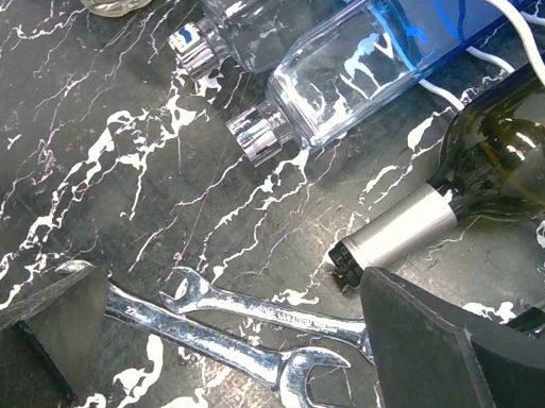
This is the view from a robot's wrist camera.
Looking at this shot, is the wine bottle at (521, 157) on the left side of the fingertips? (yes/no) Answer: no
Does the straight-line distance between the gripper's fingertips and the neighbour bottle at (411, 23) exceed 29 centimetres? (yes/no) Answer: no
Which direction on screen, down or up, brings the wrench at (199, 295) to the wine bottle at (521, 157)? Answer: up
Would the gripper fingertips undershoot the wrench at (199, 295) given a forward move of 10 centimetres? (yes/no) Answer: no
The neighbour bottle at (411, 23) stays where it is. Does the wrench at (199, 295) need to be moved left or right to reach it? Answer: right
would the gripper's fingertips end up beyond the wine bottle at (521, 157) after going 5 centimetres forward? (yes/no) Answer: no
